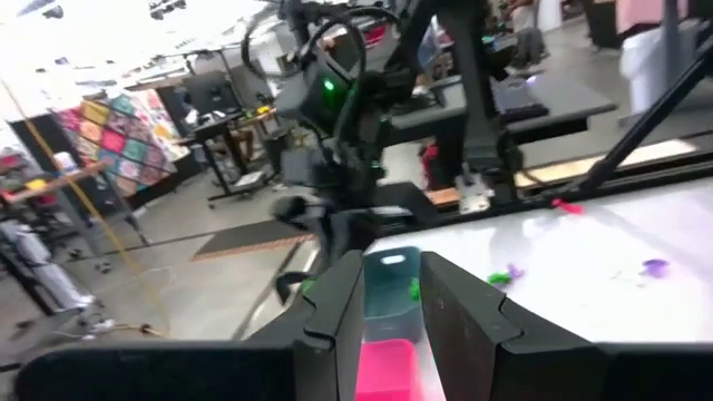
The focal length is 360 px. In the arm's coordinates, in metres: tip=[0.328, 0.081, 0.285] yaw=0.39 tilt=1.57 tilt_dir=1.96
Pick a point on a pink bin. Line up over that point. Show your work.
Pink bin: pixel (390, 377)
Going straight down, the gripper lands: below the picture
Gap right in the picture ~ -0.063 m
Gap up in the picture ~ 0.218 m
Picture right, in the arm's axes = (cos(yaw), sin(yaw)) = (cos(0.39), sin(0.39)) = (0.925, 0.380)
Picture up, in the arm's axes = (-sin(yaw), cos(yaw)) = (-0.380, 0.925)
Move = gap right * picture right + gap up * picture up = -0.063 * (0.925, 0.380) + 0.218 * (-0.380, 0.925) = (-0.141, 0.178) m
Target = tip + move = (0.328, 0.081) + (-0.141, 0.178) = (0.187, 0.259) m
Length of the move = sqrt((-0.141)**2 + 0.178**2) = 0.227 m
Lined up before the move (within 0.02 m)? 0.227 >= 0.02, so no
